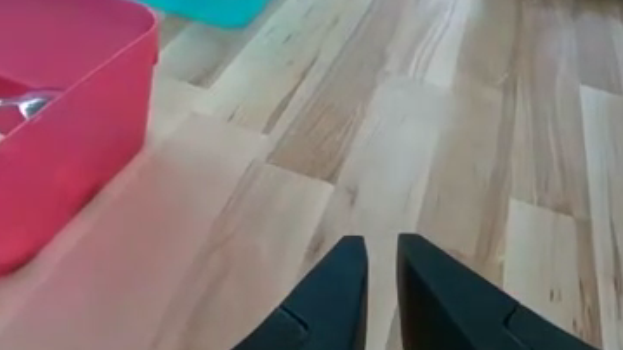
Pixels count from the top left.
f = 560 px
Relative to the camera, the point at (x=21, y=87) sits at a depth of 31 cm.
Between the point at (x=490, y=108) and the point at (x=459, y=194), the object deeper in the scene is the point at (x=490, y=108).
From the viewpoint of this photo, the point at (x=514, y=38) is 43 cm away.
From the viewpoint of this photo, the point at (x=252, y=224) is 26 cm away.
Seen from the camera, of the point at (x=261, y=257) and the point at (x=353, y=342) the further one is the point at (x=261, y=257).
